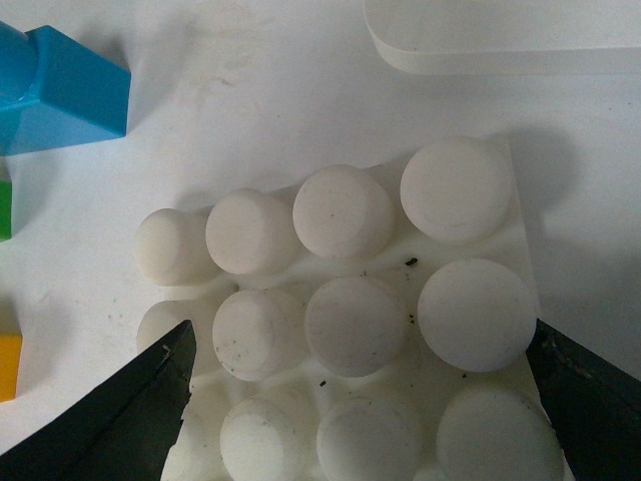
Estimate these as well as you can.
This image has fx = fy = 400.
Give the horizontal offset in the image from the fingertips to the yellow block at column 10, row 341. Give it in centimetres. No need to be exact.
left by 16 centimetres
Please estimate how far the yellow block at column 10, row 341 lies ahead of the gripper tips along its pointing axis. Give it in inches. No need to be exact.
3 inches
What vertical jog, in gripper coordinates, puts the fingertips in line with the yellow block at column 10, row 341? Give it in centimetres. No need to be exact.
down by 7 centimetres
